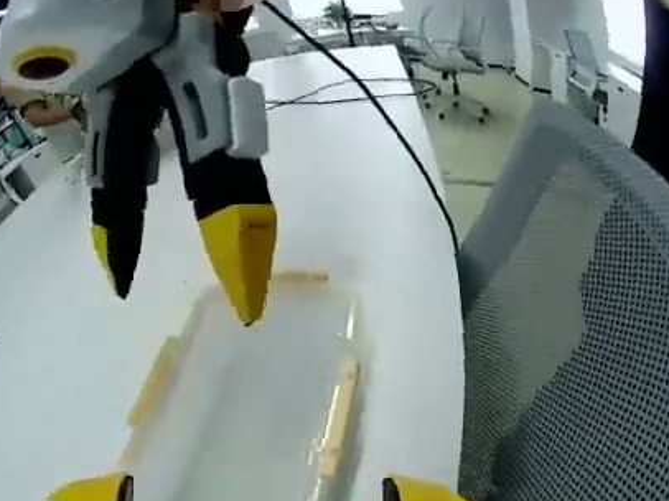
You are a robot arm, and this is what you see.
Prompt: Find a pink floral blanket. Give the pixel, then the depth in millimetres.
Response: No pink floral blanket in view, so I can't say.

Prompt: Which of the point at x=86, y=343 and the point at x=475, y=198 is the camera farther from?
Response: the point at x=475, y=198

